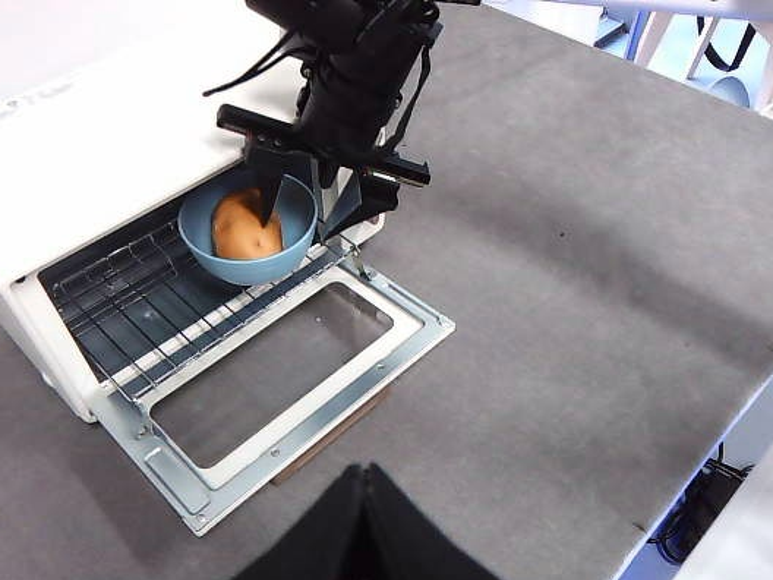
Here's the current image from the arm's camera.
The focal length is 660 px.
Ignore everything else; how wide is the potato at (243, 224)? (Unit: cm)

6.0cm or so.

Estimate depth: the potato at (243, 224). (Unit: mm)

Looks like 587mm.

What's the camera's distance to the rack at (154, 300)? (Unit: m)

Close to 0.653m.

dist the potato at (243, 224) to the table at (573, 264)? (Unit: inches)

Around 14.0in, point to point.

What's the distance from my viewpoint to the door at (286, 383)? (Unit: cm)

Approximately 63.0cm.

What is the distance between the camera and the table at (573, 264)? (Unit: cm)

Maybe 71.4cm.

